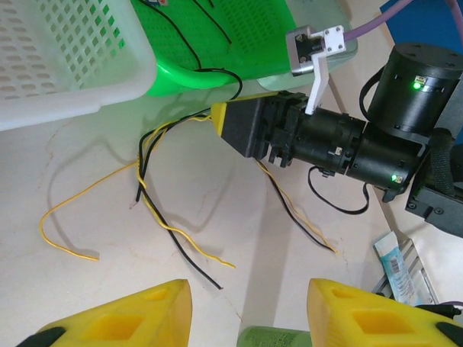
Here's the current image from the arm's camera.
to point at the white basket at (x=77, y=56) how must the gripper move in left right and up down
=> 0.16 m to the left, 0.06 m up.
I'm teleoperating. How do I nudge the gripper in its own frame to get to the green basket at (x=256, y=26)?
=> 0.01 m to the right, 0.09 m up, 0.43 m forward.
Tell me how much farther the gripper must advance to line up with the white basket at (x=77, y=56).
=> ~0.23 m.
